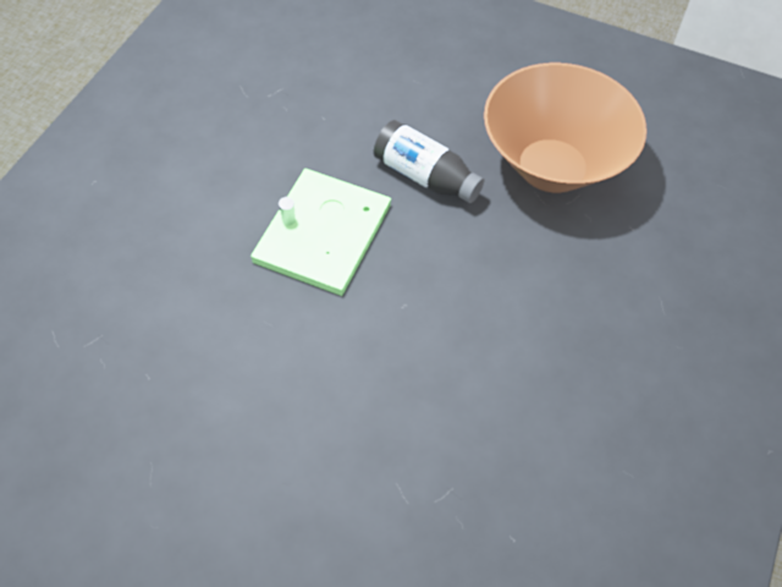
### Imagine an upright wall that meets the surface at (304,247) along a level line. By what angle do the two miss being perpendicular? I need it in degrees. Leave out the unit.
0

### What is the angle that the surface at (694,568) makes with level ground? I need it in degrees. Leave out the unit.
0

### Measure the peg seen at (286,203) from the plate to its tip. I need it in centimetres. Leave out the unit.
3

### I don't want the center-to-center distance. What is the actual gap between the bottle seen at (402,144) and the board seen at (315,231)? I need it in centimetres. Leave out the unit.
3

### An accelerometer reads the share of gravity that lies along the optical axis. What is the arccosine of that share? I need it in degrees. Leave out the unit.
32

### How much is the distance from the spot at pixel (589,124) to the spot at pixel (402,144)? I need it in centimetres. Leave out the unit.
22

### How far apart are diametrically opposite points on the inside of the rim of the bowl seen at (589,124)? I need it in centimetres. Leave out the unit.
17

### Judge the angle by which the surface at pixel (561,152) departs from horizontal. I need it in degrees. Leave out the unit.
0

